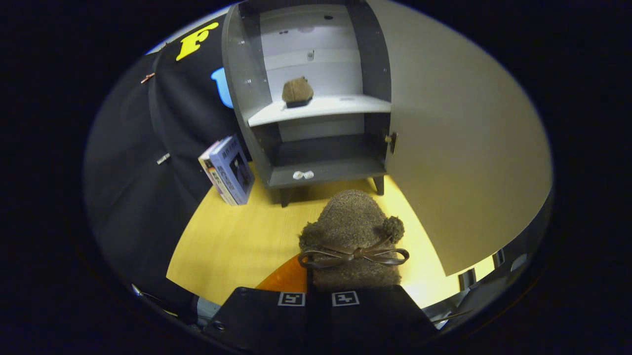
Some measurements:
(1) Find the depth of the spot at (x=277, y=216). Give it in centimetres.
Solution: 50.0 centimetres.
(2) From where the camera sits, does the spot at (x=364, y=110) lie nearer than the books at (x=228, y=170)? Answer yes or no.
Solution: Yes.
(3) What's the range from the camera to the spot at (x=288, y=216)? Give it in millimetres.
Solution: 499 millimetres.
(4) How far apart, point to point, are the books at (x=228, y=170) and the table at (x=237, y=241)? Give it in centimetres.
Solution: 25.9 centimetres.
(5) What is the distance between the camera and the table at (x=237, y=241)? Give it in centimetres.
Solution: 42.2 centimetres.
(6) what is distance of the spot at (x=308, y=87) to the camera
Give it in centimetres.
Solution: 32.5 centimetres.
